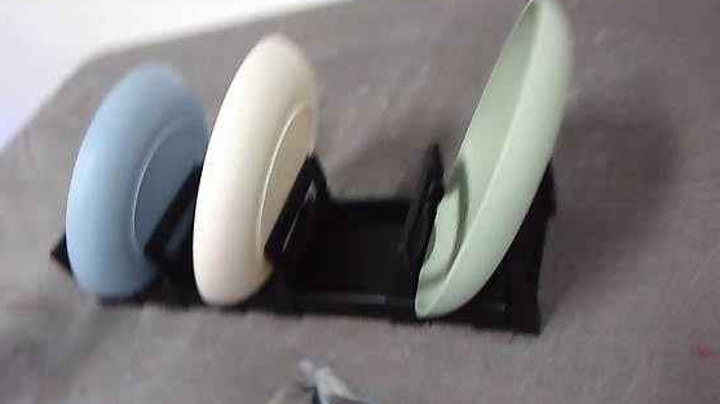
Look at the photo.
[request] how far is the blue plate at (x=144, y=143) off the gripper centerline, left or right in cm? Leave out the unit. Count right as positive.
[reply] -12.0
[request] Would moving the gripper 14 centimeters in its pointing direction leave it still before the blue plate?
[reply] yes
[request] Gripper frame: the blue plate's up/down offset from the tool axis in cm? Leave out the unit. Positive means up.
[reply] 0.7
